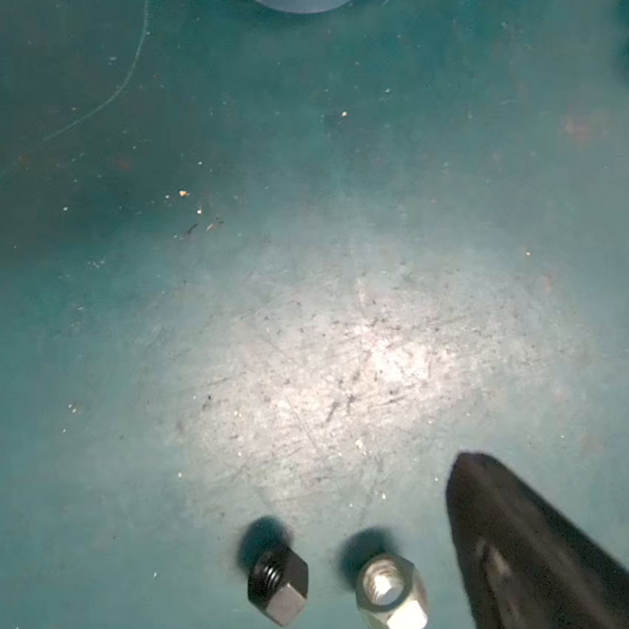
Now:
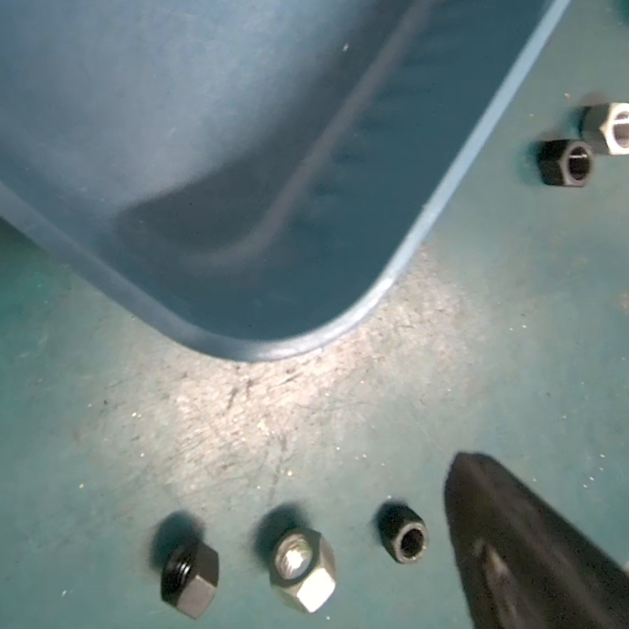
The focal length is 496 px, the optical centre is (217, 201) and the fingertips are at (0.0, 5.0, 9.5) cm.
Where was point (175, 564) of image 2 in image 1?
[263, 567]
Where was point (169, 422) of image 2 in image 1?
[269, 425]
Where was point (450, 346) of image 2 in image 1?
[568, 390]
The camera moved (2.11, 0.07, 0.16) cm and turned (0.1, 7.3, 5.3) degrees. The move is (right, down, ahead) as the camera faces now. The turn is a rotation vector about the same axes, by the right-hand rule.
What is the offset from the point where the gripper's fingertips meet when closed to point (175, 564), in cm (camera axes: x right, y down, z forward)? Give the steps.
Same point in image 1: (263, 567)
Lens distortion: small
Corrected for the turn = (263, 567) rotated by (-0.1, -7.3, -5.3) degrees = (233, 563)
Parallax in x = 233 - 175 = 58 px
Pixels from centre = 233 - 217 = 16 px
Depth = (focal length * move right - pixels from centre * move ahead) / parallax = (496 * 2.11 - 16 * 0.16) / 58 = (1046.56 - 2.56) / 58 = 1044 / 58 = 18.0 cm
Right of the camera ~ -1.5 cm
Down from the camera ~ 12.3 cm
From the fingertips = (right, down, depth) - fingertips = (-1.5, 12.3, 18.0) - (0.0, 5.0, 9.5) = (-1.5, 7.3, 8.5) cm
Would closing now pinch that exact spot? no
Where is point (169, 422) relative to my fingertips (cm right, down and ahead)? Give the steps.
Same point in image 1: (269, 425)
Lens distortion: small
Corrected for the turn = (269, 425) rotated by (-0.1, -7.3, -5.3) degrees = (226, 421)
Parallax in x = 226 - 169 = 57 px
Pixels from centre = 226 - 217 = 9 px
Depth = (focal length * move right - pixels from centre * move ahead) / parallax = (496 * 2.11 - 9 * 0.16) / 57 = (1046.56 - 1.44) / 57 = 1045.12 / 57 = 18.3 cm
Right of the camera ~ -1.8 cm
Down from the camera ~ 7.7 cm
From the fingertips = (right, down, depth) - fingertips = (-1.8, 7.7, 18.3) - (0.0, 5.0, 9.5) = (-1.8, 2.7, 8.8) cm
Would closing now pinch that exact spot? no
